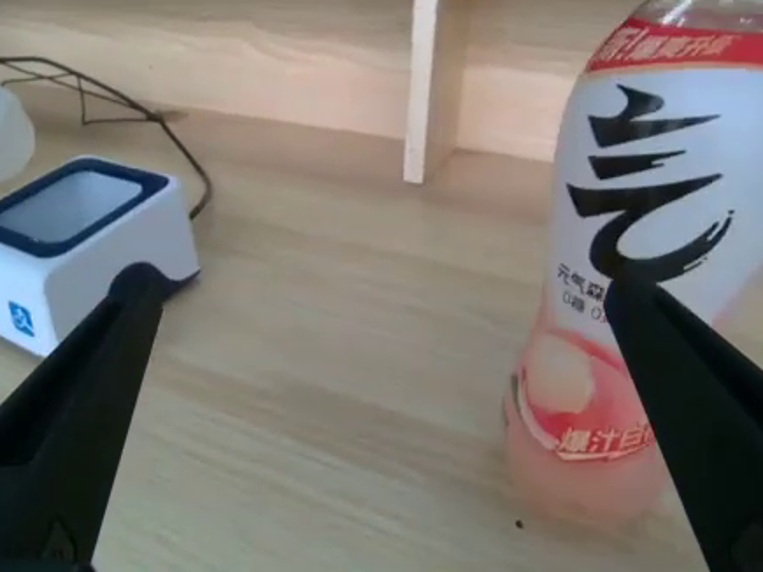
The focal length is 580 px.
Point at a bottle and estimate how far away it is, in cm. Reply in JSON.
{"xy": [704, 116], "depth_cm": 12.1}
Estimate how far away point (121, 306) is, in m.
0.109
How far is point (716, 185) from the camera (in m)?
0.126
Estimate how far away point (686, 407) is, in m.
0.092
